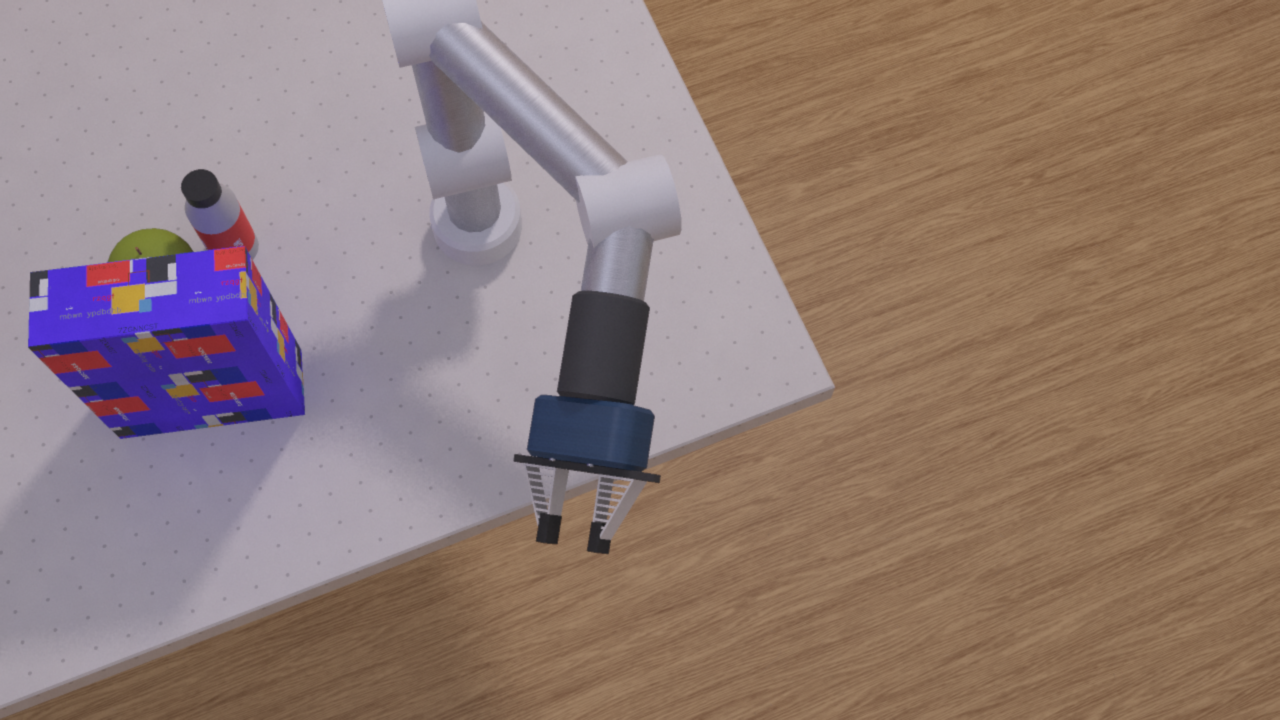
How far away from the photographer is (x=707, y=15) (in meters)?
2.483

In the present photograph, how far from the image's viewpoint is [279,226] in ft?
4.063

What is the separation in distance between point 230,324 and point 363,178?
30.7 cm

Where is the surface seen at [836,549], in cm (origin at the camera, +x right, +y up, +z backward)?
(30.1, -29.1, -210.5)

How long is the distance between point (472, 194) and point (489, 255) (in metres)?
0.084

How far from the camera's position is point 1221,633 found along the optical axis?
2064 millimetres

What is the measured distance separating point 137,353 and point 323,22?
17.83 inches

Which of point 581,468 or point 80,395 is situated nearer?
point 581,468

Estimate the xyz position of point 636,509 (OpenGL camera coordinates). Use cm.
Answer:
(-0.5, -23.2, -212.5)

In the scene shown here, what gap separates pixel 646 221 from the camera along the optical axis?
98.6 centimetres

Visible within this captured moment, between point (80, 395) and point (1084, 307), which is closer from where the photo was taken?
point (80, 395)

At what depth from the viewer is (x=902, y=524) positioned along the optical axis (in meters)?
2.122

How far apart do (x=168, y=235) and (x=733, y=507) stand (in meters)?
1.155

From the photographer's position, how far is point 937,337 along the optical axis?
7.364 ft

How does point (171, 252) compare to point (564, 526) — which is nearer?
point (171, 252)

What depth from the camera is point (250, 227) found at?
1.204 meters

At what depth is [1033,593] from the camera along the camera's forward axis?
2.083m
